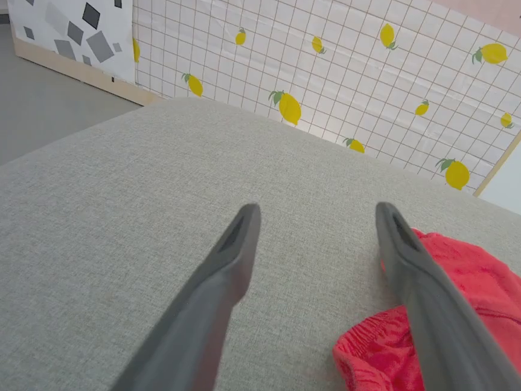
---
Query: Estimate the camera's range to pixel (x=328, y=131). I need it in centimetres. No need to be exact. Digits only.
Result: 94
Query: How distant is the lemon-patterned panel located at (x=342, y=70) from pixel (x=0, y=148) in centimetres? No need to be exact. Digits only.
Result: 97
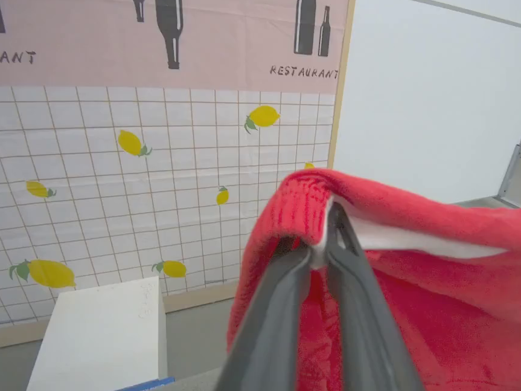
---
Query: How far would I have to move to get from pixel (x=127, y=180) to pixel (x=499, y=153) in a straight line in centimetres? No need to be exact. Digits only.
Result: 148
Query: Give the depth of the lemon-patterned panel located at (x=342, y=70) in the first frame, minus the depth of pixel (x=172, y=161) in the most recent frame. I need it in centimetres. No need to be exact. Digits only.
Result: 16
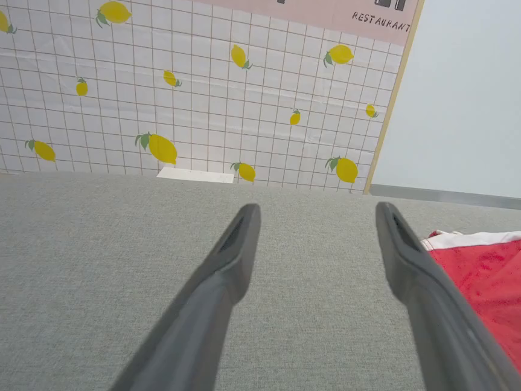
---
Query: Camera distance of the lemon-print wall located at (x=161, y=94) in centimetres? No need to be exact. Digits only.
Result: 86
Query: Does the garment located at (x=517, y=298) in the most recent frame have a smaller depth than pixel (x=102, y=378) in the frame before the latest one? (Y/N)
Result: Y
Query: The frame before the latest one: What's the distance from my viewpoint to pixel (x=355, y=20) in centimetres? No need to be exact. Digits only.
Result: 74
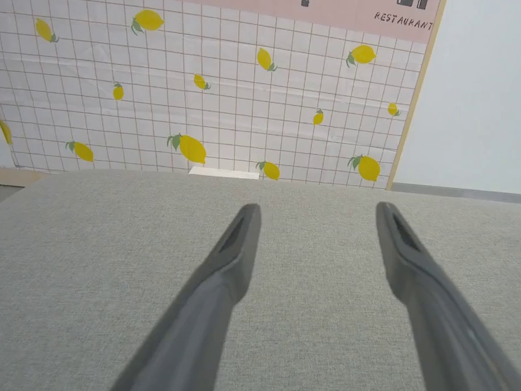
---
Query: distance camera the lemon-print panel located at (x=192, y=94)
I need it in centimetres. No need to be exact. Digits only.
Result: 89
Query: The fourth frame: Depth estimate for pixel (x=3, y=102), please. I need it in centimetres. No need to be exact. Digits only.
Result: 93
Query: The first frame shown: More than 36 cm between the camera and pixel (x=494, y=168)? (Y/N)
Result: Y
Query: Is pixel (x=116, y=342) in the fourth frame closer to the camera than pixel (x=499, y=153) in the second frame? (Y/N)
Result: Y
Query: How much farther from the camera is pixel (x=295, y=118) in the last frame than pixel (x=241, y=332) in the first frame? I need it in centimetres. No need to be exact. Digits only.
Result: 70
